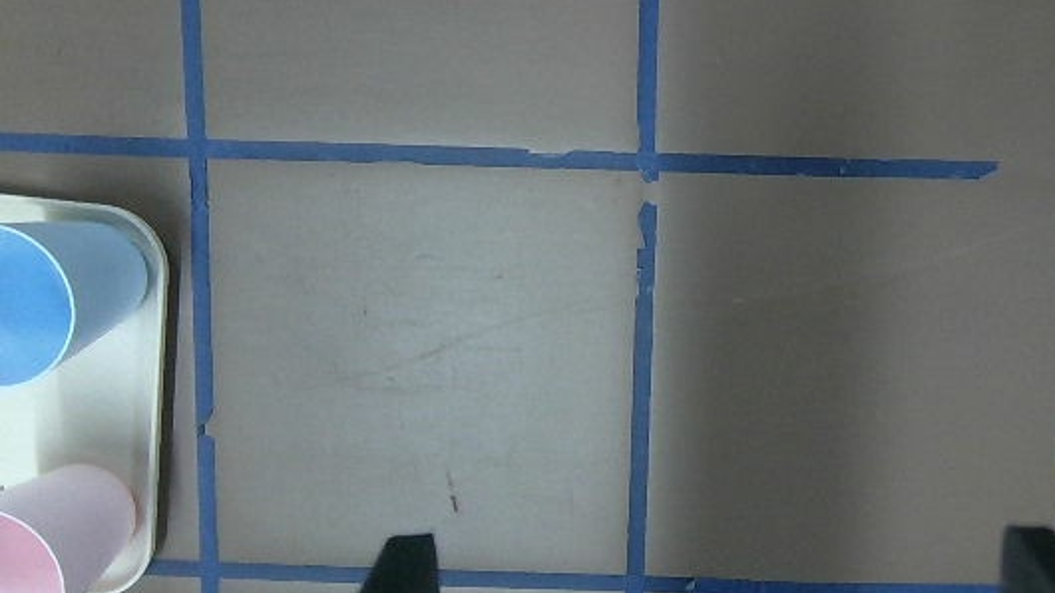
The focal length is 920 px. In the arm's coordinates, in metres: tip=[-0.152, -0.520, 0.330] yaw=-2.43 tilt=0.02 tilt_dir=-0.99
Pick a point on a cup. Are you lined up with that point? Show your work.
Cup: pixel (72, 275)
Going straight down, the gripper lands at: (668, 268)
Error right in the image ≈ -0.274 m
Error up in the image ≈ 0.013 m
Image right, in the arm's axes = (cos(yaw), sin(yaw)) = (cos(-2.43), sin(-2.43)) = (-0.757, -0.653)
Image up, in the arm's axes = (-sin(yaw), cos(yaw)) = (0.653, -0.757)
Move = error right · image right + error up · image up = -0.274 · (-0.757, -0.653) + 0.013 · (0.653, -0.757) = (0.216, 0.169) m
Goal = tip + move = (-0.152, -0.520) + (0.216, 0.169) = (0.064, -0.351) m
Length of the move = √(0.216² + 0.169²) = 0.274 m
Lined up (within 0.02 m)? 0.274 ≥ 0.02, so no
